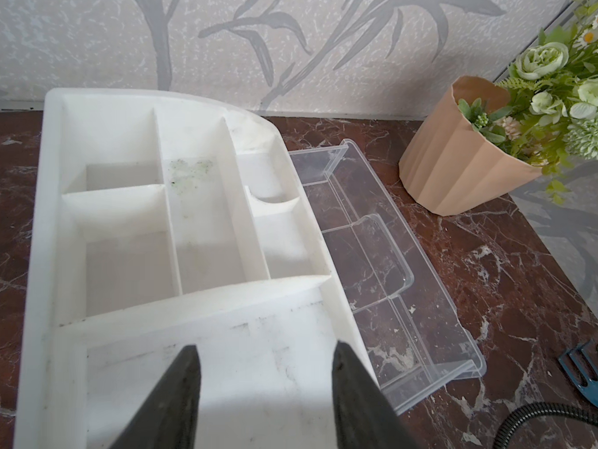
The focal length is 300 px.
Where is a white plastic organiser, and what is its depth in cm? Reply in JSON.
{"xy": [210, 242], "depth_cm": 22.1}
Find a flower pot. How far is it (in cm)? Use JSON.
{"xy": [457, 172], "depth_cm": 49.9}
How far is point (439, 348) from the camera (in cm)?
27.4
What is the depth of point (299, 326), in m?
0.206
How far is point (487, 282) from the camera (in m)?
0.544
